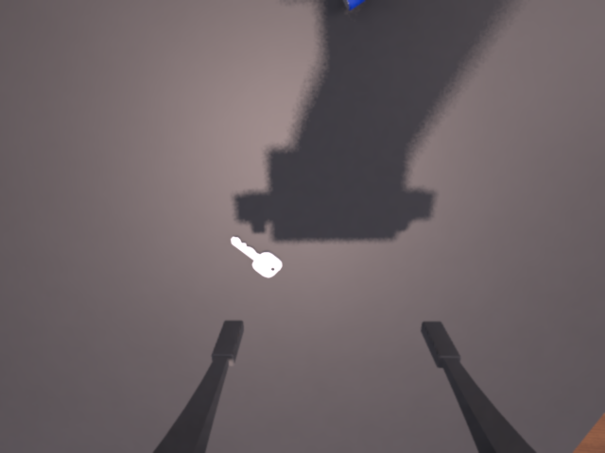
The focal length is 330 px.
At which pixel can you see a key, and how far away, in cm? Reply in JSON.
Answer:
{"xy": [260, 260], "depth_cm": 26.5}

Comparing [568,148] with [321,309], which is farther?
[321,309]

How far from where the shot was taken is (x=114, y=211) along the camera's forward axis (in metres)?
0.25

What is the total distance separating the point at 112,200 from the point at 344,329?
0.22 meters

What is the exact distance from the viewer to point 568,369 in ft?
1.05

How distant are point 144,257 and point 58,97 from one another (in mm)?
126

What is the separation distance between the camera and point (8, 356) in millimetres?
318

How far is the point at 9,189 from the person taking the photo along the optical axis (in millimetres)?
243

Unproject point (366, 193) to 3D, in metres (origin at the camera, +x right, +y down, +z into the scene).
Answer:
(0.047, -0.024, 0.243)

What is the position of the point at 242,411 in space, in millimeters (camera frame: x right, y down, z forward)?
(-65, 200, 352)

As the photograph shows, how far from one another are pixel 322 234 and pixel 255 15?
0.501 ft

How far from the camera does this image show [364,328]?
0.30 meters

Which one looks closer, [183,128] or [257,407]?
[183,128]

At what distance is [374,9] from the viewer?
0.632ft

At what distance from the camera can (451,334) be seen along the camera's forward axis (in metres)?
0.30

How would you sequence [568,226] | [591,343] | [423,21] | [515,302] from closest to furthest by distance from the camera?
[423,21], [568,226], [515,302], [591,343]

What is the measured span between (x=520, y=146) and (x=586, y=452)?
2.05 metres

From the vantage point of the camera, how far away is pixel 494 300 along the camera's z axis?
11.22 inches
